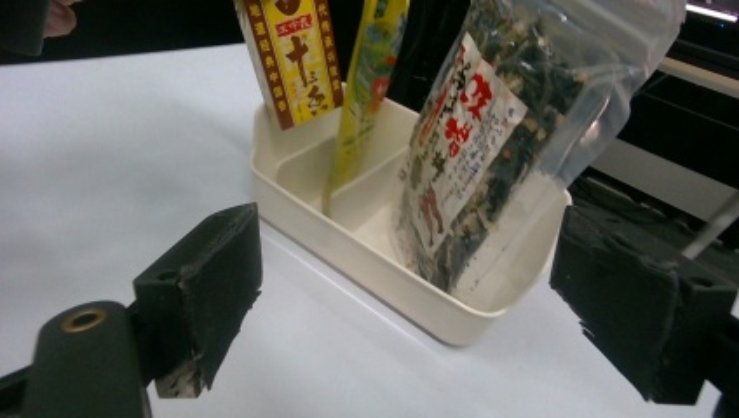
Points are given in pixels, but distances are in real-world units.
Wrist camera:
| distance from the spot at column 384, row 265 to the spot at column 509, row 89 | 5 in |
| distance from the tray at column 419, row 302 to the spot at column 185, row 225 | 8 in |
| distance from the spot at column 652, row 347 to the spot at column 583, row 195 | 82 in |
| distance from the spot at column 291, row 359 to the spot at column 180, row 82 | 16 in |
| the tray at column 419, row 302 camera distance | 10 in |
| depth at the spot at column 180, row 82 | 19 in |
